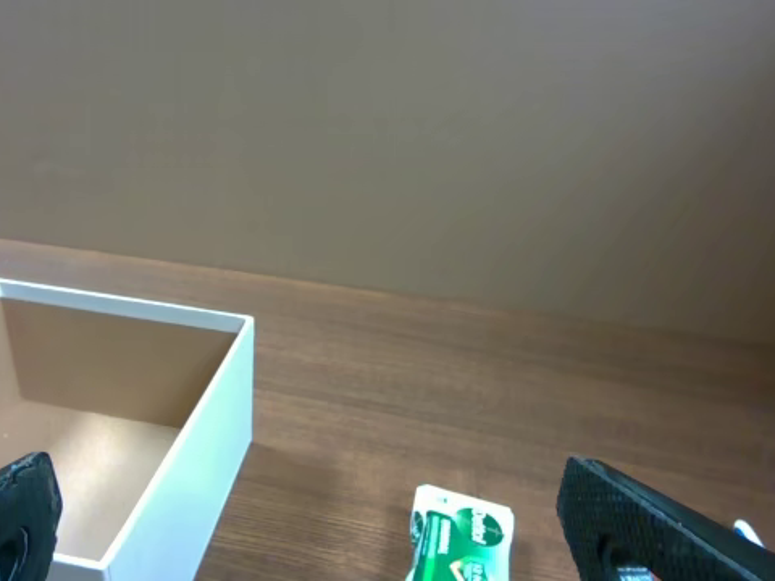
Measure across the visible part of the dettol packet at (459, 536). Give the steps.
Actual size: about 5.4 cm
Opposite edges: (411, 532), (512, 541)
Size in pixels = sqrt((512 - 411)^2 + (541 - 532)^2) = 101 px
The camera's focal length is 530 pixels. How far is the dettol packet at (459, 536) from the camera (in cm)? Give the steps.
Depth = focal length * actual size / size in pixels = 530 * 5.4 / 101 = 28.3 cm
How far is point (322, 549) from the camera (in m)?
0.302
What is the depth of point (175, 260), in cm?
66.8
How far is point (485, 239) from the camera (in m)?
0.591
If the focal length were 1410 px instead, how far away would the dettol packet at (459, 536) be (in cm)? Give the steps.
Depth = focal length * actual size / size in pixels = 1410 * 5.4 / 101 = 75.4 cm
